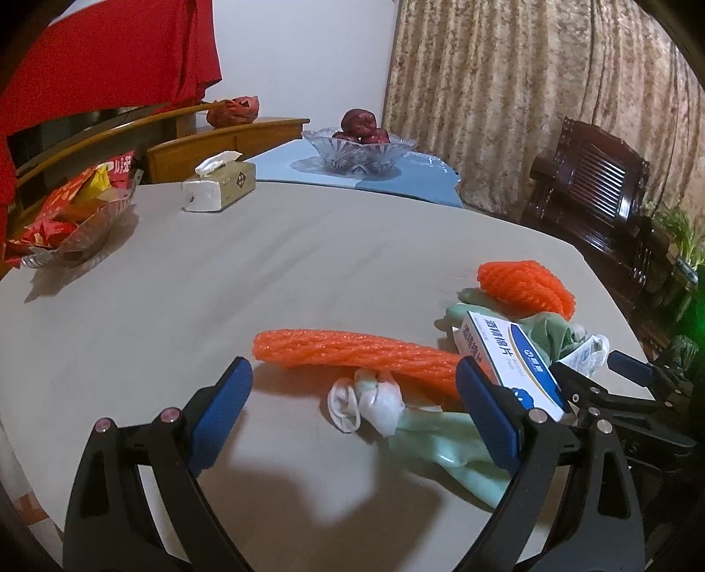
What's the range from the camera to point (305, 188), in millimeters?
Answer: That's 479 mm.
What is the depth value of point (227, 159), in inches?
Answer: Estimated at 15.9 in.
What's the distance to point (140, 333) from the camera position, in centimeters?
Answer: 18.7 cm from the camera.
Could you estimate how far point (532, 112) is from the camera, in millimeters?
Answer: Its depth is about 1362 mm.
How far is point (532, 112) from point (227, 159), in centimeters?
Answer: Best guess: 211.1 cm.
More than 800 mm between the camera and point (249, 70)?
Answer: Yes.
